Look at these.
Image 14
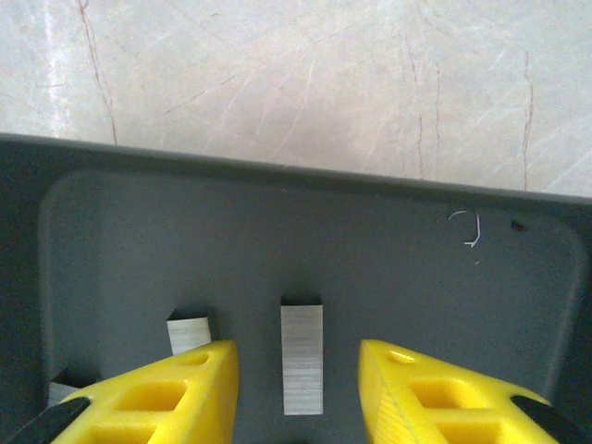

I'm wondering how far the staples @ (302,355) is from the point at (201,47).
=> 93 millimeters
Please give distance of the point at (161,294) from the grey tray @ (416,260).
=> 79 millimeters
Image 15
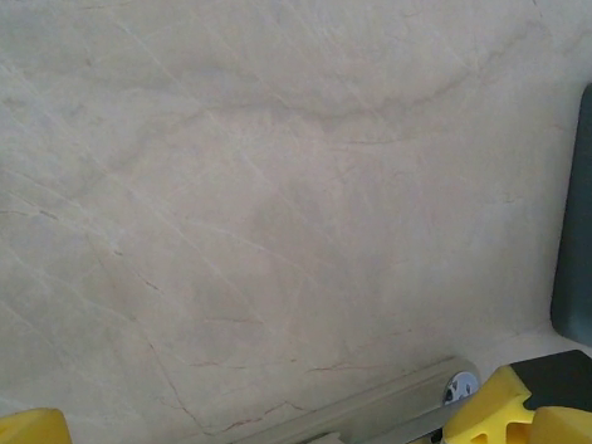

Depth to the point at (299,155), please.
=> 197 millimeters
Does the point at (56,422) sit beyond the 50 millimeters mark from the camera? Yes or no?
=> Yes
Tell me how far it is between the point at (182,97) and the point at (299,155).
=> 51 millimeters
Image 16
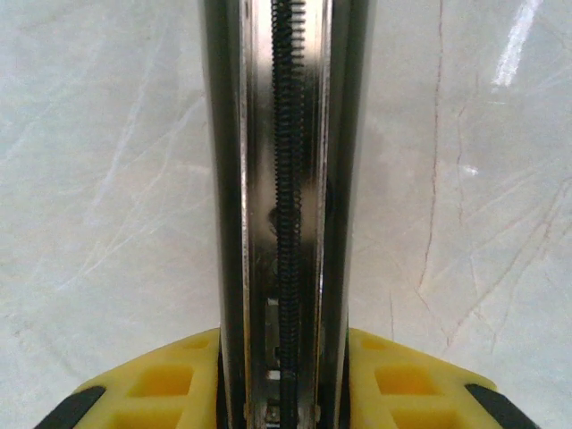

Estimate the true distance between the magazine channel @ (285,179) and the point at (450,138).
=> 58 millimeters
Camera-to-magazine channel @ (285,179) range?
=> 49 millimeters
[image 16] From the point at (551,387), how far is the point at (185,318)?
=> 130 millimeters
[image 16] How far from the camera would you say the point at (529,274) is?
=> 103 millimeters
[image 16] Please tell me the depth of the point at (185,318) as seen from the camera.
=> 116 millimeters
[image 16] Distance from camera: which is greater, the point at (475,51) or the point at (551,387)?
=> The point at (551,387)
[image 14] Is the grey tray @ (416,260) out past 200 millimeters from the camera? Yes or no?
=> No
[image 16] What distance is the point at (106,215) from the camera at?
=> 101 millimeters
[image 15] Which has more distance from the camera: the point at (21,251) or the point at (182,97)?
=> The point at (182,97)
